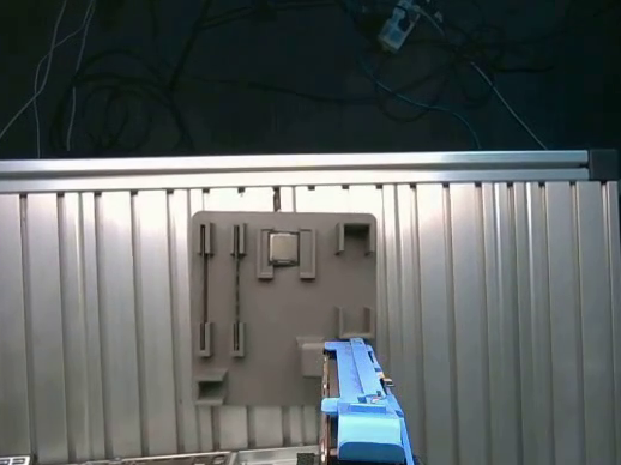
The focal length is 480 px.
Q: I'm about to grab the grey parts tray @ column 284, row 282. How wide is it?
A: Probably around 8.0 in.
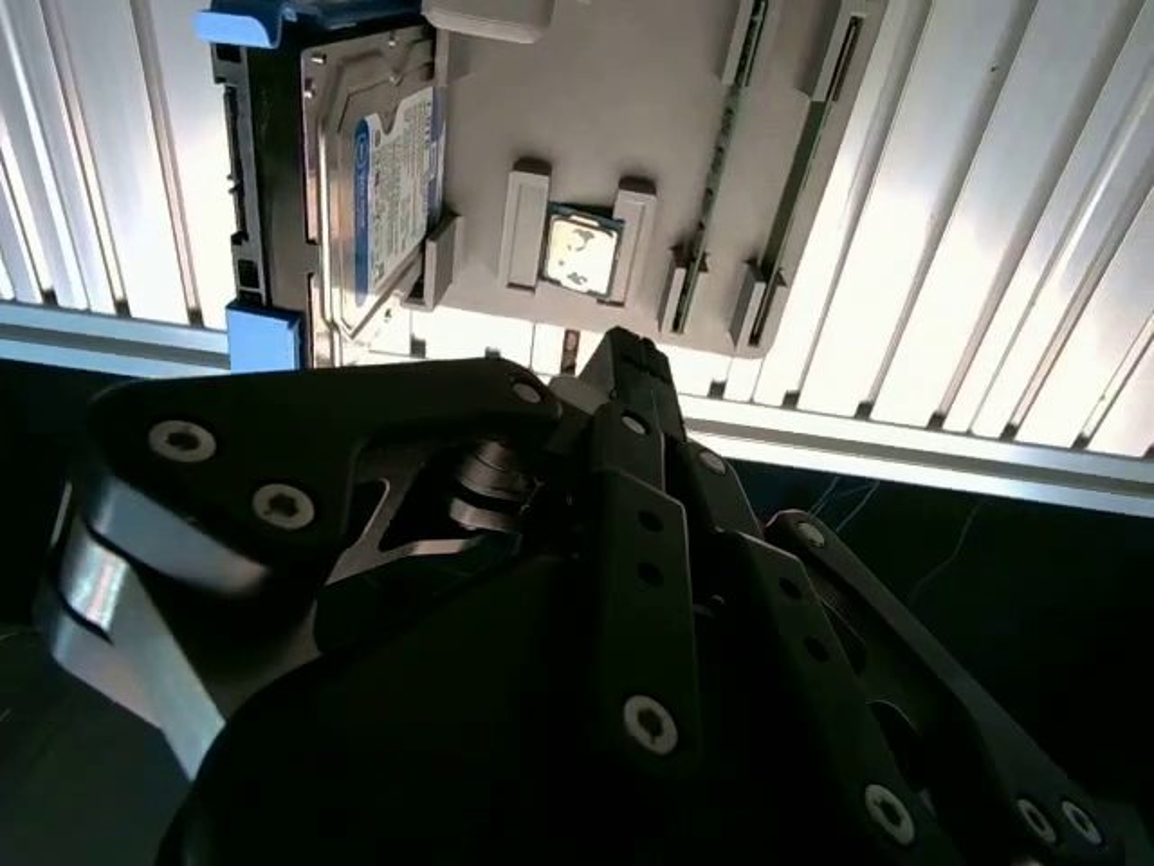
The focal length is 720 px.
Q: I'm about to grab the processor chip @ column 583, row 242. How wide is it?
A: Probably around 1.3 in.
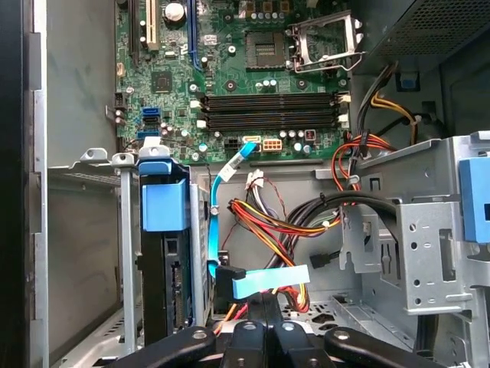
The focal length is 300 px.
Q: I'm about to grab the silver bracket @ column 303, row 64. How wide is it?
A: Probably around 2.5 in.
